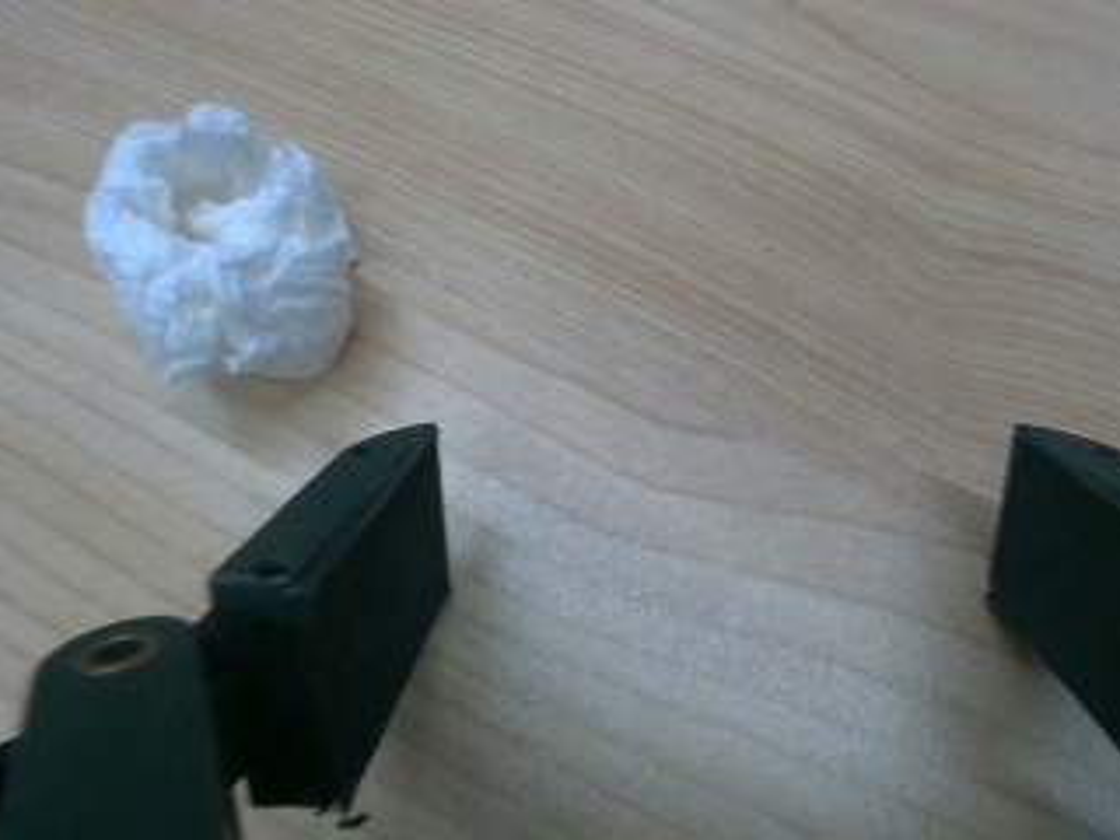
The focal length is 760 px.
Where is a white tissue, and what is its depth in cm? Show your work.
Location: (218, 236)
Endpoints: (163, 125), (288, 376)
Apparent size = √((288 − 163)² + (376 − 125)²) = 280 px
Actual size ≈ 3.8 cm
Distance from the camera = focal length × actual size ÷ apparent size = 760 × 3.8 ÷ 280 = 10.3 cm
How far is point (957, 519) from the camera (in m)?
0.110
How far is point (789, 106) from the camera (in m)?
0.144
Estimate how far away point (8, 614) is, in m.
0.106
